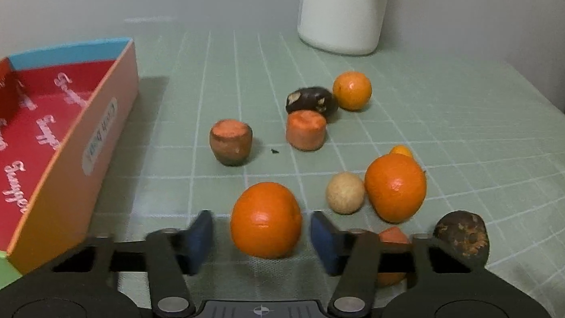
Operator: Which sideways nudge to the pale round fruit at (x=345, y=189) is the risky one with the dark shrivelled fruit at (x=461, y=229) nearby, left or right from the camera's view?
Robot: Right
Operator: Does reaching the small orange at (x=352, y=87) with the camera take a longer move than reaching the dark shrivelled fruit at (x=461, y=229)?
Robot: Yes
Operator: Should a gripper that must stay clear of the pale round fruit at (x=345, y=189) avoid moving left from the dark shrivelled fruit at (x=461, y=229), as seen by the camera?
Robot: Yes
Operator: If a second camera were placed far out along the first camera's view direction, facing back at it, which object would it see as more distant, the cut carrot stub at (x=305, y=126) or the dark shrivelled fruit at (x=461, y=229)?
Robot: The dark shrivelled fruit
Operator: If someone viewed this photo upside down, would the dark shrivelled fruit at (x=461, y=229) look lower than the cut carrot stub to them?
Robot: No
